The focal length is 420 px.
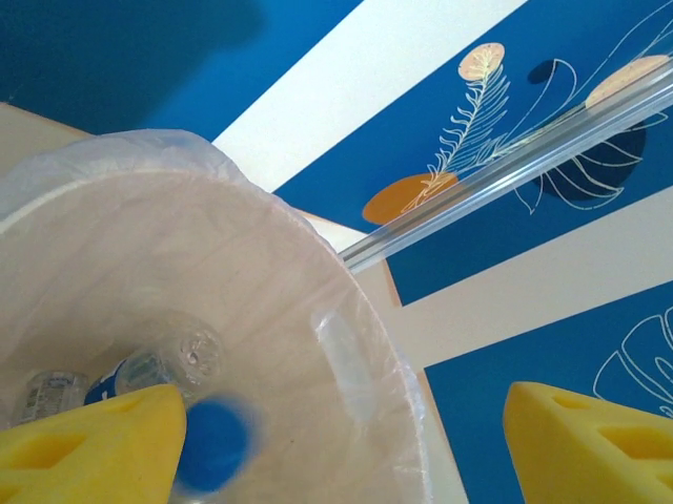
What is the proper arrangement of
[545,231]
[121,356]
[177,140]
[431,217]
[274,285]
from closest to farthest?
[177,140], [274,285], [121,356], [545,231], [431,217]

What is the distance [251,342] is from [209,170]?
0.17m

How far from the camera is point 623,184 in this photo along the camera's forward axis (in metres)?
0.56

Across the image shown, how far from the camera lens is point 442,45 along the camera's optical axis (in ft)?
1.33

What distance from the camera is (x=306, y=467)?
31.1cm

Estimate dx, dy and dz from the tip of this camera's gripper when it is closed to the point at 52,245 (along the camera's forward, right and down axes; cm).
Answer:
(9.2, -13.1, -3.8)

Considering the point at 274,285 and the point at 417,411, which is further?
the point at 274,285

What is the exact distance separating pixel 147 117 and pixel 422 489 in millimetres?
384

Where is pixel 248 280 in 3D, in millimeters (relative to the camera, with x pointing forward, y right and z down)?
(314, -67, 22)

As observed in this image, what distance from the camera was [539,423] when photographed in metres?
0.08

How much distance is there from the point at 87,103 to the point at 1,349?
0.695 ft

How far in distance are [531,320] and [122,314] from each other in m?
0.54

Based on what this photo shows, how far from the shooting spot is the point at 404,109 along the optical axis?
476mm

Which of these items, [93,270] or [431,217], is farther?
[431,217]

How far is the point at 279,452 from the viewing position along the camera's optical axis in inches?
13.03

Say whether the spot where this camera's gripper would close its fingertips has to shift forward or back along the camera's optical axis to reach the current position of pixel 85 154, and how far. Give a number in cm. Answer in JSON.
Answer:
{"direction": "forward", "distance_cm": 8.1}

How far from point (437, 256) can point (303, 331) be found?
43.7 cm

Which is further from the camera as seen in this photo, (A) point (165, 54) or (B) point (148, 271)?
(A) point (165, 54)

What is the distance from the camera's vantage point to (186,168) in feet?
0.71

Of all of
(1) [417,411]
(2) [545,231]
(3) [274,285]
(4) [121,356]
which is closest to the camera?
(1) [417,411]

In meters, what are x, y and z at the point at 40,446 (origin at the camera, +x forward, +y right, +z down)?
(0.071, -0.051, 0.034)

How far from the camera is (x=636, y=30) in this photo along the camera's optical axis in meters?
0.46

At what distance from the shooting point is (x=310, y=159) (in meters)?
0.51

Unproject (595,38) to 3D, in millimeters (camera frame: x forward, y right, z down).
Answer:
(449, 284, -234)

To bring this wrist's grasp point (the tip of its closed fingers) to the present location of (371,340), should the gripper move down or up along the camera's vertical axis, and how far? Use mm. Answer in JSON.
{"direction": "down", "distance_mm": 30}

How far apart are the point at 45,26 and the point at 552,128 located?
23.38 inches

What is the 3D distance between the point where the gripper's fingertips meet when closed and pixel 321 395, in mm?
236
